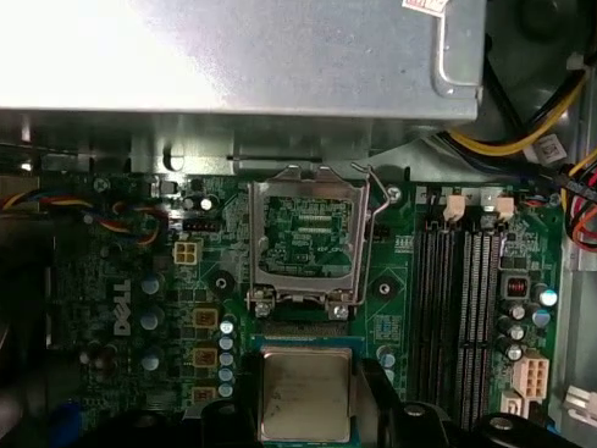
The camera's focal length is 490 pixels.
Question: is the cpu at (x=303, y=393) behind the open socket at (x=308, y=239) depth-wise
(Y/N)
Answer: N

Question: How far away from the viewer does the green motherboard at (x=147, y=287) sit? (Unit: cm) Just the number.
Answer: 21.6

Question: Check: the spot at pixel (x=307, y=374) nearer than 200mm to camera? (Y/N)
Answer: Y

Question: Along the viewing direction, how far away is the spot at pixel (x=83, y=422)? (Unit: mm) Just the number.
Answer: 229

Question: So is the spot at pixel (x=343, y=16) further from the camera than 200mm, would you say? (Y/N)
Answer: N

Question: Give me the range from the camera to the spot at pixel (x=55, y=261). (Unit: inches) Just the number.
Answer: 8.4

